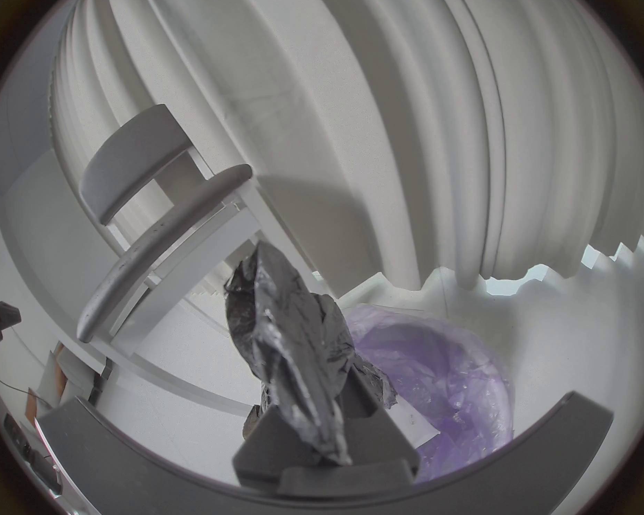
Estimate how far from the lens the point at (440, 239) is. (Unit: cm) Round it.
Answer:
38 cm
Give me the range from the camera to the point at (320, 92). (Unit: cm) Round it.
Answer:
24 cm
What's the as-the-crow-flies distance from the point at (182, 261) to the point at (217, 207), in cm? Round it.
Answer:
8 cm
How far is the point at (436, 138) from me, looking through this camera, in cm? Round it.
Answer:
24 cm
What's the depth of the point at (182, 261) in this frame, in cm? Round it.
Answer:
20 cm
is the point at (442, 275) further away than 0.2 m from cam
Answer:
yes
